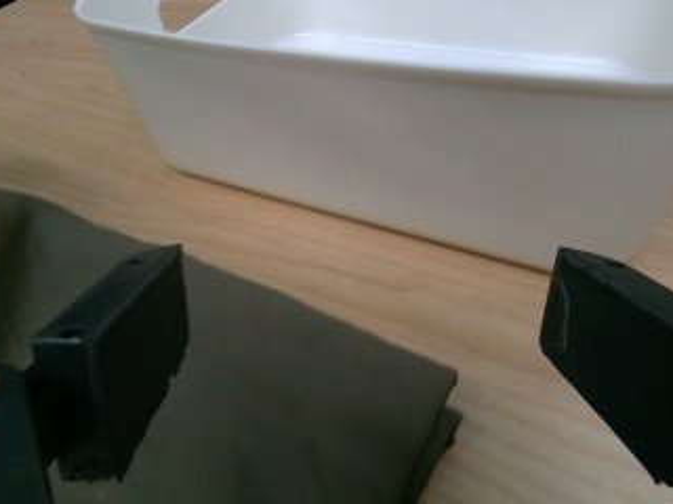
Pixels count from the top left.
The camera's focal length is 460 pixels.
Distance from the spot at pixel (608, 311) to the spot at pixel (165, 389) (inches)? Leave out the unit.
3.2

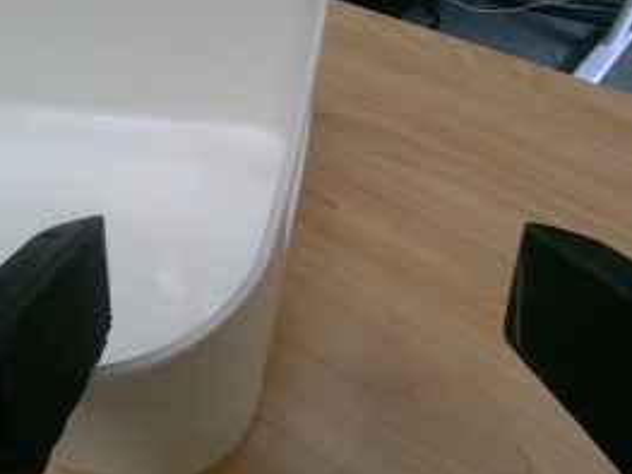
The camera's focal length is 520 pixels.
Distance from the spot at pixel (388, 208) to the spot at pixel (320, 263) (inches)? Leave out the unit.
1.9

